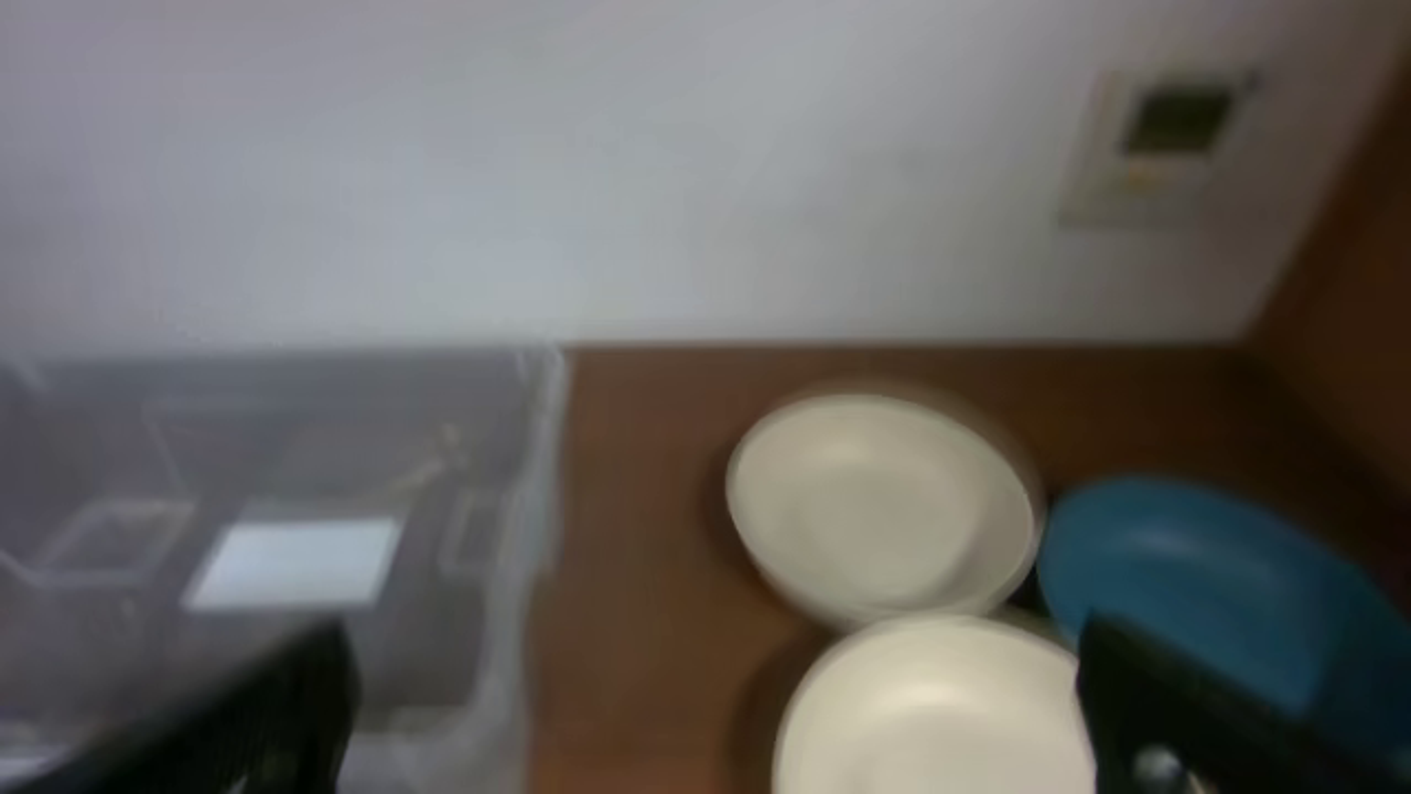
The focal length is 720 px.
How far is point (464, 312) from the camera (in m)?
0.695
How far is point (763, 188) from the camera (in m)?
0.620
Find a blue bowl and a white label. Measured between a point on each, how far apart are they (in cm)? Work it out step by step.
Blue bowl: pixel (1169, 554), depth ~ 48.1 cm
White label: pixel (281, 563), depth ~ 48.9 cm
Gap in the image plane ~ 60.7 cm
Depth gap = 48.9 - 48.1 = 0.8 cm
Straight-line distance = sqrt(gap in the image plane**2 + depth gap**2) = sqrt(60.7**2 + 0.8**2) = 60.7 cm
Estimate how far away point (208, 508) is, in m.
0.527
